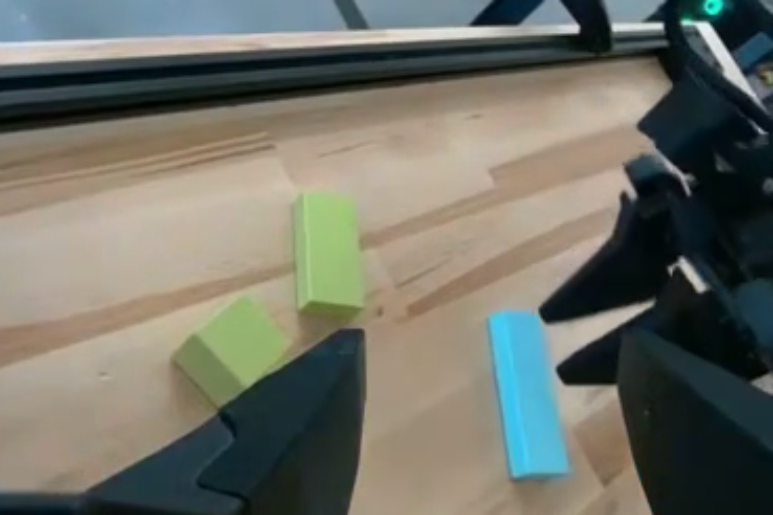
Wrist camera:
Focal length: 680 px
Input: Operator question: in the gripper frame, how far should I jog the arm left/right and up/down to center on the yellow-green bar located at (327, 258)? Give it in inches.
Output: 2.6 inches left / 2.4 inches down.
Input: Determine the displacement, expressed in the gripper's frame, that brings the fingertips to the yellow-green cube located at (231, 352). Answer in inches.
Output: 3.6 inches left / 2.9 inches down / 5.4 inches forward.
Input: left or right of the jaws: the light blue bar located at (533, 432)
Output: Right.
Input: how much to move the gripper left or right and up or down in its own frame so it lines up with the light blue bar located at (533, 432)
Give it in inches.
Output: 1.4 inches right / 6.1 inches down.
